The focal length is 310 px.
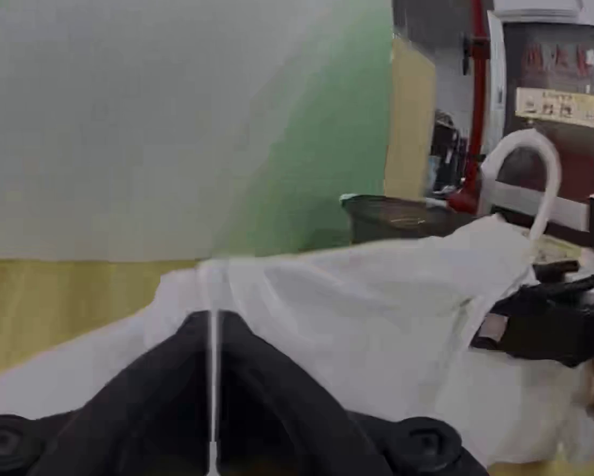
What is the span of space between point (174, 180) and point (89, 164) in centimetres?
15.2

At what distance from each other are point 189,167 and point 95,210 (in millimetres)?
183

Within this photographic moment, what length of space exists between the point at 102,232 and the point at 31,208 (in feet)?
0.424

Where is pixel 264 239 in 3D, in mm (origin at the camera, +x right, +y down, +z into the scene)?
(-70, 3, 659)

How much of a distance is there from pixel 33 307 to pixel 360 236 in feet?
1.761

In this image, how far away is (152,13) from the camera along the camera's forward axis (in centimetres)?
37.1

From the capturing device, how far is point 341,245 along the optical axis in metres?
0.828

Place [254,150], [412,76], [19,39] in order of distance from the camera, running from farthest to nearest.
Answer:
[412,76] > [254,150] > [19,39]

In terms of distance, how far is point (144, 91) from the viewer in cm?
41.1

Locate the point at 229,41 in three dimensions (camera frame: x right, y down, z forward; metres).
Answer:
(-0.109, -0.361, 0.475)

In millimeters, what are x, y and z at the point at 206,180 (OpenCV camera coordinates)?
(-164, -103, 534)

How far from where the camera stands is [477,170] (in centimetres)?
147.4

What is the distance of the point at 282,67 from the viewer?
565 mm

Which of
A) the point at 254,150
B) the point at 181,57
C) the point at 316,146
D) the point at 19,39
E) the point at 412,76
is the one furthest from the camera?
the point at 412,76

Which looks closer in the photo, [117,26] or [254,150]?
[117,26]

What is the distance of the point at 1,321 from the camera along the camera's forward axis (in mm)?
242

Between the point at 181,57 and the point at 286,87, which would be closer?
the point at 181,57

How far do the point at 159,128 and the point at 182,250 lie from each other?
23.1 cm

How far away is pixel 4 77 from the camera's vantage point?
25.6 cm

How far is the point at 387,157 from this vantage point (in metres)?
0.883

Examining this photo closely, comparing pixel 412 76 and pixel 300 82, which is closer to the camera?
pixel 300 82

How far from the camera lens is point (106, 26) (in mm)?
332

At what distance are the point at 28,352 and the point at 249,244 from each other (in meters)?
0.462
